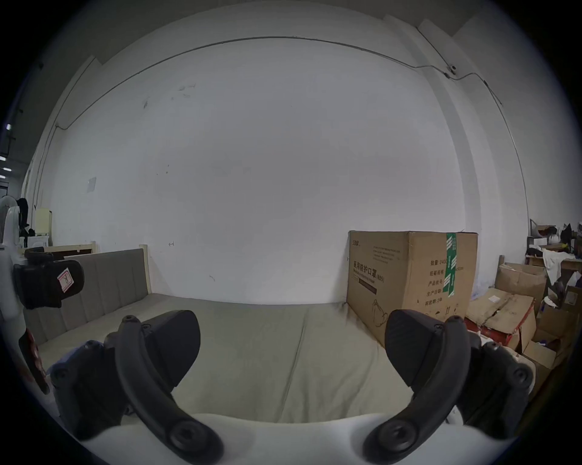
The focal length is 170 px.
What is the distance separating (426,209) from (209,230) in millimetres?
1669

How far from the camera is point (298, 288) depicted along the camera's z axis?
1103 millimetres

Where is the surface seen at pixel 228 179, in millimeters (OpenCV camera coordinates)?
(-419, -356, 1076)

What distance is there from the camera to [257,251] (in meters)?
1.091

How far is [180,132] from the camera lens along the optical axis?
1.049m

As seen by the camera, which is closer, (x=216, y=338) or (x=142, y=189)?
(x=216, y=338)

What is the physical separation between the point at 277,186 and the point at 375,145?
823mm

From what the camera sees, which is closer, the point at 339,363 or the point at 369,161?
the point at 339,363

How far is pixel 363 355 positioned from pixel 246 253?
0.879 metres

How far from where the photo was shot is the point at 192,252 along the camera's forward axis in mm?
1069

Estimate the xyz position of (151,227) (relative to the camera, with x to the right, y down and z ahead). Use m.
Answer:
(-1.076, -0.043, 1.047)

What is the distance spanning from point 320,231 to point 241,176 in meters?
0.638

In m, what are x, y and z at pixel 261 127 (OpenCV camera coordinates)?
(-0.214, -0.759, 1.077)

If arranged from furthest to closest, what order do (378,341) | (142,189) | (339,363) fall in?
(142,189) → (378,341) → (339,363)

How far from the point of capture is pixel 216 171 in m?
1.071

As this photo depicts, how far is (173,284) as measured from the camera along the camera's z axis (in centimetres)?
105.9

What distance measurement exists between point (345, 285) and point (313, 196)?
0.637 m

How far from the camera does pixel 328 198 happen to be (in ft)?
3.627

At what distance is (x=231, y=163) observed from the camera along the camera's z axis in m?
1.075

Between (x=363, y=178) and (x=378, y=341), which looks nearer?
(x=378, y=341)

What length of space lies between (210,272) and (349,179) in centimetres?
114.9

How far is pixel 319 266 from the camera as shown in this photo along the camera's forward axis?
3.640ft

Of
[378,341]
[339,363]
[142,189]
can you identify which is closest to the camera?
[339,363]
